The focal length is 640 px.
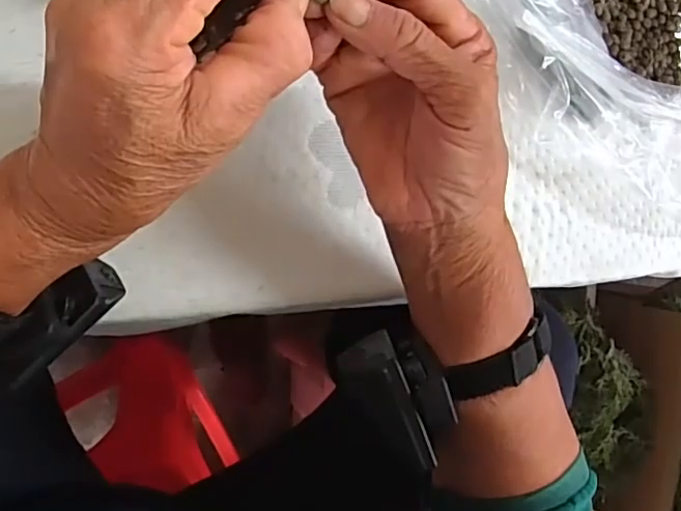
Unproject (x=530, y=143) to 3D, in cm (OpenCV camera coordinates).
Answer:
(11.6, -6.8, 36.9)

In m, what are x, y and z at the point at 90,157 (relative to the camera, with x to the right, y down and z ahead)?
(-0.073, -0.030, 0.177)

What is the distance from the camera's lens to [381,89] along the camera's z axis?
26.0 centimetres

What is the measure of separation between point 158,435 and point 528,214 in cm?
47.0

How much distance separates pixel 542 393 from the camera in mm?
308

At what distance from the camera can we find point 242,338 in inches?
40.47

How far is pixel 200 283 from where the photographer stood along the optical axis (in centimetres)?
30.9

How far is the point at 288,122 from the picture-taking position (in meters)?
0.321

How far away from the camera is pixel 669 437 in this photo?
0.753 m

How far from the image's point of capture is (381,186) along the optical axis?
10.32 inches

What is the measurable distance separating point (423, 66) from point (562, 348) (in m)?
0.253

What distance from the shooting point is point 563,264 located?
38.1 cm

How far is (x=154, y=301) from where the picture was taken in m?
0.302

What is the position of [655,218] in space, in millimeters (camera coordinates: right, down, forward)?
(221, -30, 404)
